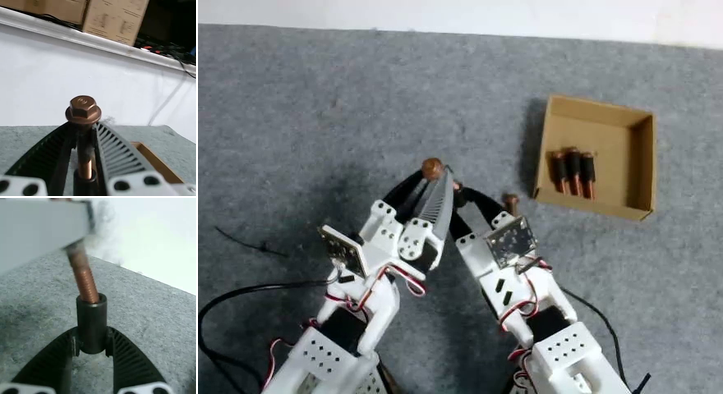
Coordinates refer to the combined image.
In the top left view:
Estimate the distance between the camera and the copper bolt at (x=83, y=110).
About 112 mm
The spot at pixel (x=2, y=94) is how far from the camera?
About 410 mm
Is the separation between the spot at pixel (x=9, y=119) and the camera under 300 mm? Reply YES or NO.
NO
